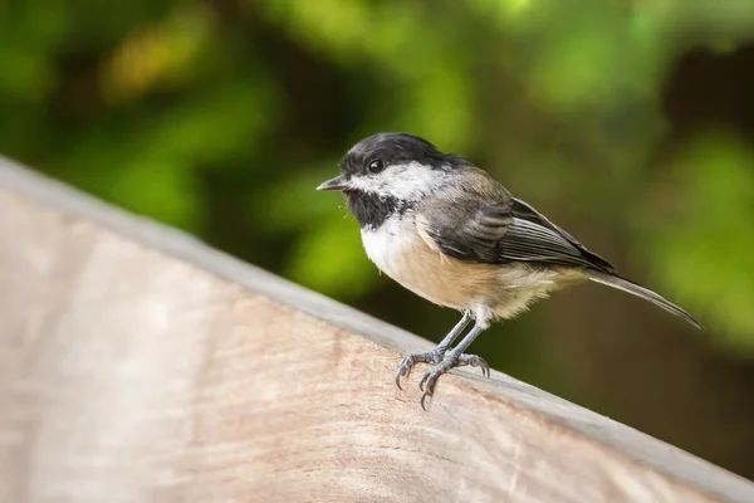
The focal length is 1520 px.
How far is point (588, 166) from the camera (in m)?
0.62
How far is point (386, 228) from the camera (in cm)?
47.4
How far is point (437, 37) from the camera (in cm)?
62.5
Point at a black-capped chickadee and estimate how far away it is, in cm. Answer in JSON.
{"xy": [461, 243], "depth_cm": 47.5}
